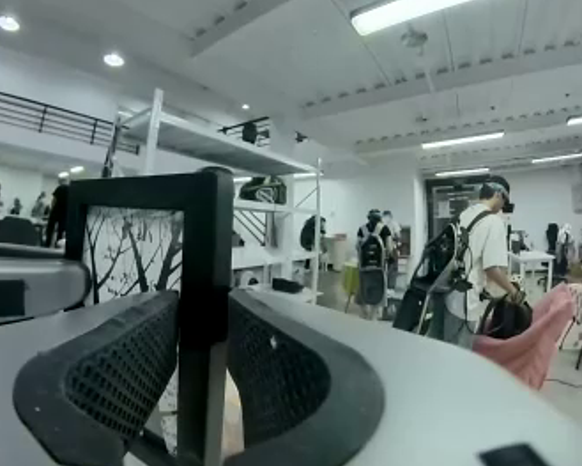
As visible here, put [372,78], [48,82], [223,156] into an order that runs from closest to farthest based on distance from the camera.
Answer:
[223,156], [372,78], [48,82]

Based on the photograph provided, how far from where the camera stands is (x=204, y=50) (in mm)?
1808

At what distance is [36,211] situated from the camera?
5559 mm

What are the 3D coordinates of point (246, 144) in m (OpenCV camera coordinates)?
(-0.305, -0.643, 1.886)

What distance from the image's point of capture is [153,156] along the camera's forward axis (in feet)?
4.03

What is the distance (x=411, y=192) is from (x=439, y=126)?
1948 mm

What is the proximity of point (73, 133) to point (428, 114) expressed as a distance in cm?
809.9

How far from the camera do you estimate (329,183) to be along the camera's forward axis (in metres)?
6.98

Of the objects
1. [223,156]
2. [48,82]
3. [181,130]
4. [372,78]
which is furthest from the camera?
[48,82]

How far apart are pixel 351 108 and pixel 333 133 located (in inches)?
54.12

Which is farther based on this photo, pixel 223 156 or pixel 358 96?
pixel 358 96

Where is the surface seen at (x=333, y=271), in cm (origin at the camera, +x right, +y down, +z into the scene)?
(101.2, 92.7, 679.1)

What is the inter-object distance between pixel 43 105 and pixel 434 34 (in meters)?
8.11

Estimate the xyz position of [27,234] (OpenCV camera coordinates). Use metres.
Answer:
(-2.490, 0.181, 1.824)

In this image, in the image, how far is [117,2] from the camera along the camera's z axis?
1.25 meters

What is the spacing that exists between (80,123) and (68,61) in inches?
70.55

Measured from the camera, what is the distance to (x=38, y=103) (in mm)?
4231

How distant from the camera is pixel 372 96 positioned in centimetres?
310.5

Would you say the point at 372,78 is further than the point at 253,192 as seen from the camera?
Yes

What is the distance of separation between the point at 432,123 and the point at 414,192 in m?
2.08

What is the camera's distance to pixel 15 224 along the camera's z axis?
5.647 ft

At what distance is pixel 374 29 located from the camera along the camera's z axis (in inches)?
58.61

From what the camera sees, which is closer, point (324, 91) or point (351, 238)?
point (324, 91)
